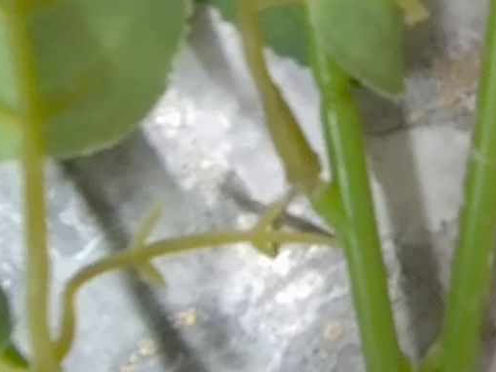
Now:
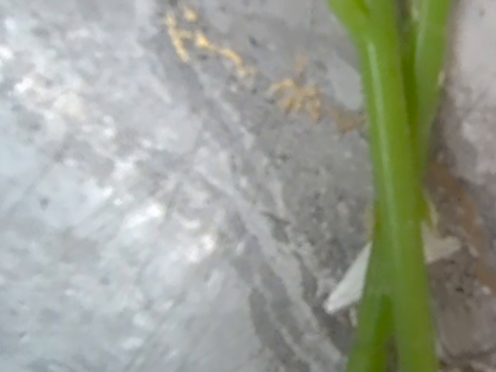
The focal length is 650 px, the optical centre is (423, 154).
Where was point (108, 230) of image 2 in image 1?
out of view
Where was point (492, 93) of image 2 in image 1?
out of view
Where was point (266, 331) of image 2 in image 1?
out of view
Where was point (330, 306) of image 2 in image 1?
out of view
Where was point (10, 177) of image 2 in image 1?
out of view
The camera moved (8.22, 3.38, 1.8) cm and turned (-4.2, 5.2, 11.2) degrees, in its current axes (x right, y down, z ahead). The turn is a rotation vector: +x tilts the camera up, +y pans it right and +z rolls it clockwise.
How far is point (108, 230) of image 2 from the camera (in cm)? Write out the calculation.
Match in image 1: out of view, so can't triangulate
Depth by eye ≈ 8.4 cm
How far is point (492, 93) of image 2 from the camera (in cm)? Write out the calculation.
Match in image 1: out of view, so can't triangulate
Depth by eye ≈ 8.1 cm
